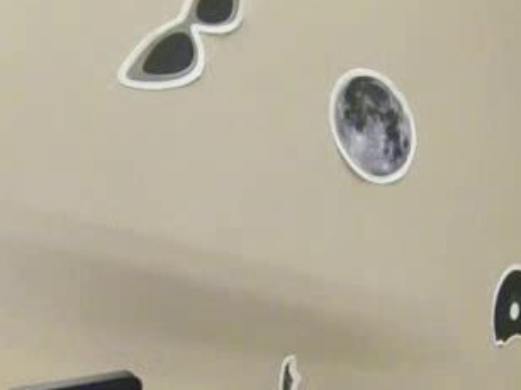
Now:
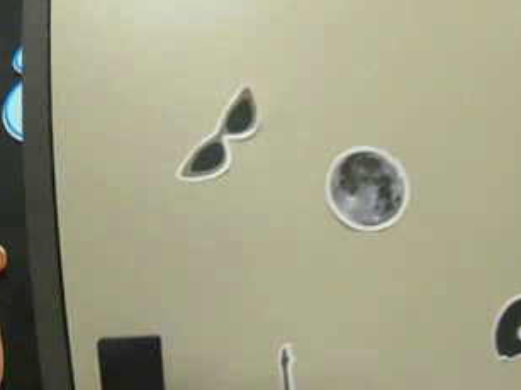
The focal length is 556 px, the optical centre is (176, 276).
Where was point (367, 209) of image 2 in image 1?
[376, 153]
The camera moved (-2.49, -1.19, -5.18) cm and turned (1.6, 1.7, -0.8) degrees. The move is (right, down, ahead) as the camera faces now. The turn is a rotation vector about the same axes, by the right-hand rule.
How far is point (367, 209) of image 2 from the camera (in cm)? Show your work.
Match in image 1: (376, 153)
Lens distortion: too large to triangulate
Depth ≈ 25.8 cm
